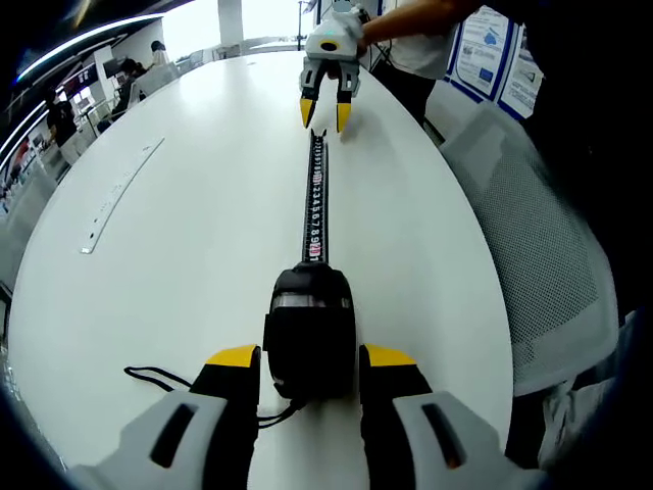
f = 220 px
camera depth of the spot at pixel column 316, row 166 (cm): 27.0
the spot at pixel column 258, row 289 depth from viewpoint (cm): 18.5
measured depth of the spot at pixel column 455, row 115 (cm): 156.8
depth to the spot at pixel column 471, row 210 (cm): 26.2
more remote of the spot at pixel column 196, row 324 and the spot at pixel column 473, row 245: spot at pixel column 473, row 245
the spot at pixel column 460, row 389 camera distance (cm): 13.9
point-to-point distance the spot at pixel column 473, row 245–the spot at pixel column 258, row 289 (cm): 26.0
